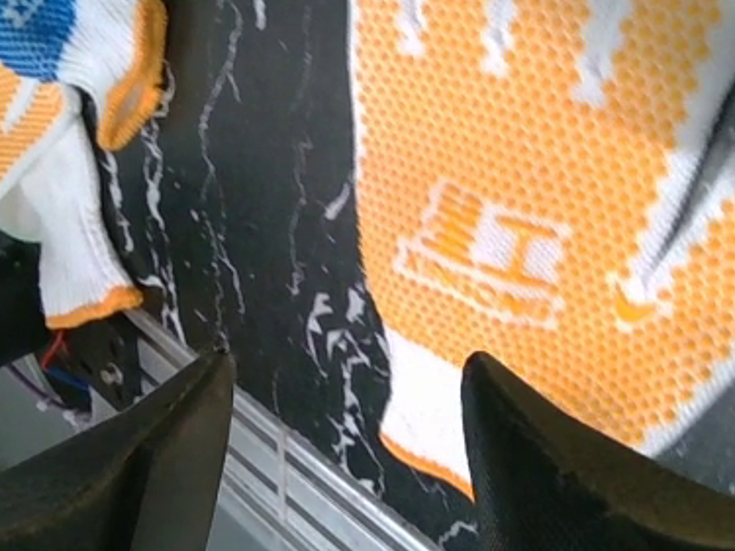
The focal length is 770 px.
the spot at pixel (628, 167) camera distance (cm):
18.1
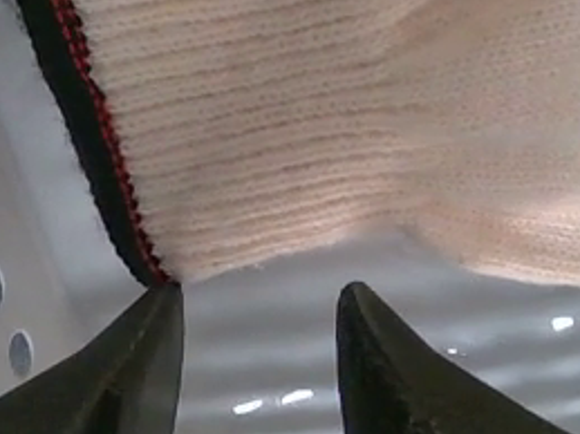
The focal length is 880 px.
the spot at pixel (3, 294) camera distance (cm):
15.7
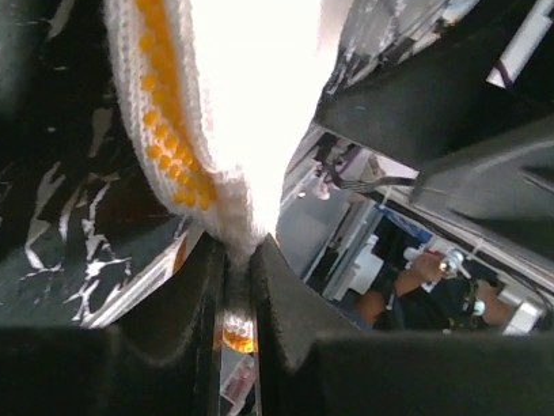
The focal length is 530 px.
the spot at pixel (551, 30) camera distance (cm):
23.3
